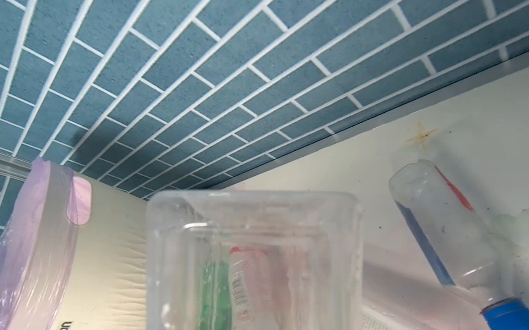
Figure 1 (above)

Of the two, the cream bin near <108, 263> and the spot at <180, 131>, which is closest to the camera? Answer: The cream bin near <108, 263>
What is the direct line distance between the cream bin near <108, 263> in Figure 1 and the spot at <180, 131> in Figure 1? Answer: 231 mm
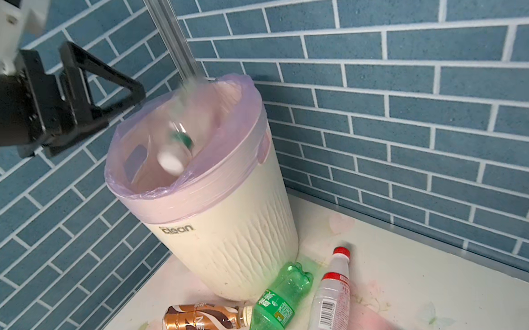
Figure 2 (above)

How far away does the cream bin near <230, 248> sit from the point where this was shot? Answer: 457 mm
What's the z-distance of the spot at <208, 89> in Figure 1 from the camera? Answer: 437 mm
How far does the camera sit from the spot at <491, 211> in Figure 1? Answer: 309 mm
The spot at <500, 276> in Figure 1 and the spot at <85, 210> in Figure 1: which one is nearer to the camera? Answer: The spot at <500, 276> in Figure 1
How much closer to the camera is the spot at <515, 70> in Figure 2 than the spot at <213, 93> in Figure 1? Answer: 97 mm
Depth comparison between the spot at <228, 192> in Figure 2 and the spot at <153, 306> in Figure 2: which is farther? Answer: The spot at <153, 306> in Figure 2
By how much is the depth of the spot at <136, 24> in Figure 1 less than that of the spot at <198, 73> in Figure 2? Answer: 361 mm
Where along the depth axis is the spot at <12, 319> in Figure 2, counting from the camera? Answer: 529 mm
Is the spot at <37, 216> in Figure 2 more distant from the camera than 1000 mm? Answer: No
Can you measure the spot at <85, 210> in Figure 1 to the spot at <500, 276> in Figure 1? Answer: 471 mm
